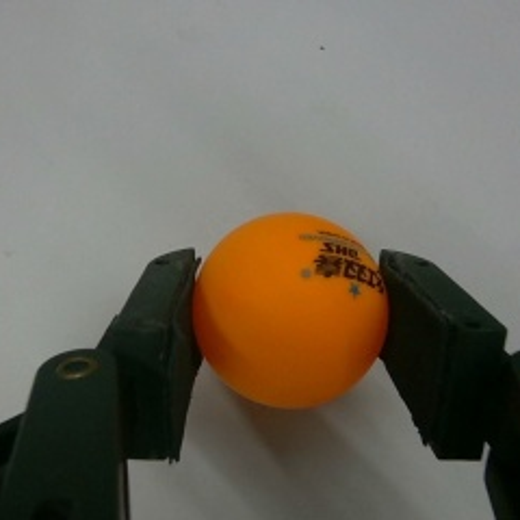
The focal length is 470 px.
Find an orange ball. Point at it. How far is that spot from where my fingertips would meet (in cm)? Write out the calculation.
Where the fingertips would meet: at (285, 295), depth ≈ 11.2 cm
Orange ball: at (289, 300), depth ≈ 7.6 cm
Forward = object depth − fingertip depth = 7.6 − 11.2 = -3.6 cm
Right of the fingertips ≈ -0.2 cm
Down from the fingertips ≈ -0.2 cm
Straight-line distance = √(forward² + right² + down²) = √((-3.6)² + (-0.2)² + (-0.2)²) = 3.6 cm
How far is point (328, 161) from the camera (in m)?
0.149
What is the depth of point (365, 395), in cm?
12.2
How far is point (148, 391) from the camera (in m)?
0.071
